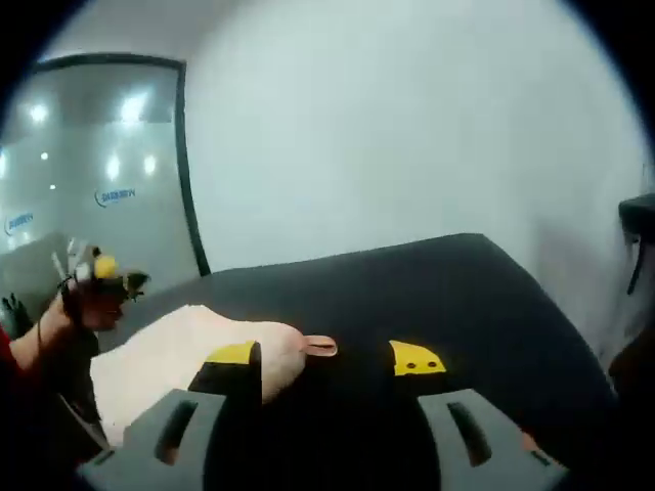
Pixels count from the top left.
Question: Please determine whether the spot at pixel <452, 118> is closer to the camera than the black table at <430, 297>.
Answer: No

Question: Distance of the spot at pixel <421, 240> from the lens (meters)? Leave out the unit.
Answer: 0.572

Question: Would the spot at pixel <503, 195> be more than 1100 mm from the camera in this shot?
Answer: No

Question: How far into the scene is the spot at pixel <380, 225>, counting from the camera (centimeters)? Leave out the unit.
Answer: 63.8

